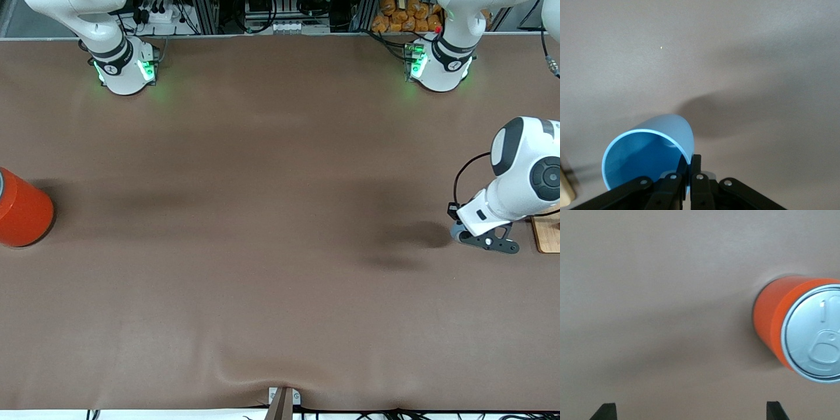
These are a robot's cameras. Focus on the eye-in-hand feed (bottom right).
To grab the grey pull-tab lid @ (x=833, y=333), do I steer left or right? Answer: Right
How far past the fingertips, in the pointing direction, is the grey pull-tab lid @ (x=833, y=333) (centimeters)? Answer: 25.0 cm
